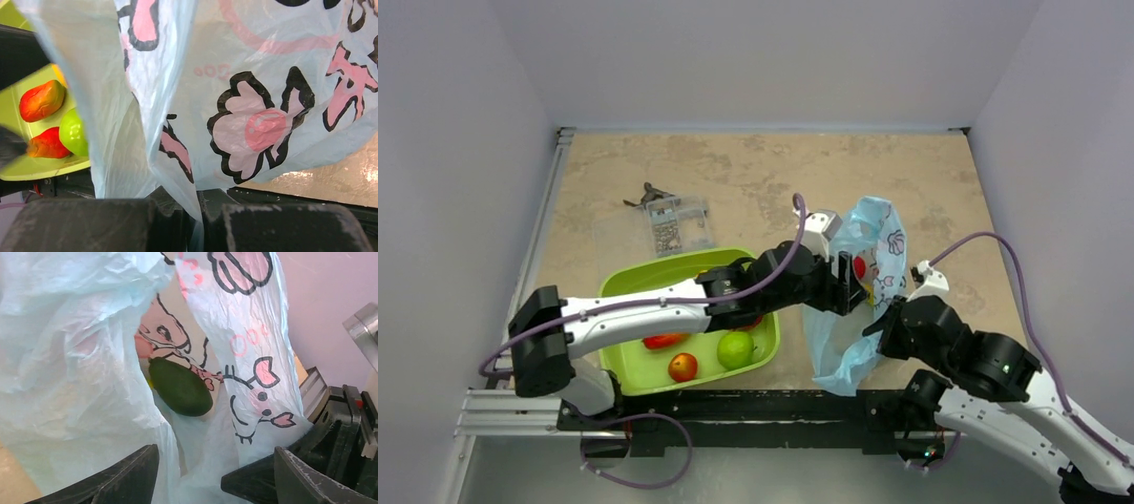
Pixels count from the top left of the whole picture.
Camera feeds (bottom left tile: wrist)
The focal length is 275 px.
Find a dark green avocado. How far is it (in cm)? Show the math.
Location: (181, 388)
Edge pixels: (151, 359), (205, 412)
Size in pixels = √((205 - 151)² + (412 - 359)²) = 76 px
True size ≈ 10.1 cm
Depth = focal length · true size / size in pixels = 275 · 10.1 / 76 = 36.5 cm
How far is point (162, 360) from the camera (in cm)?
35.3
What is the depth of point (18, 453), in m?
0.267
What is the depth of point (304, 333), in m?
0.581
